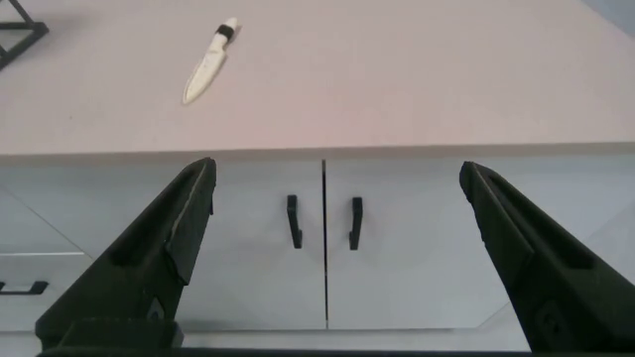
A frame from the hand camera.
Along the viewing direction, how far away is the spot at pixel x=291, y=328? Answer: 785 mm
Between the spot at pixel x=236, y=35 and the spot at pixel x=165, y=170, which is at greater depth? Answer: The spot at pixel x=236, y=35
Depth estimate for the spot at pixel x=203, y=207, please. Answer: 114 mm
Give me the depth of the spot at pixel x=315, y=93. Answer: 366 mm
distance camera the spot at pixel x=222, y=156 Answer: 325 mm
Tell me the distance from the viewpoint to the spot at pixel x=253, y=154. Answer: 325 mm
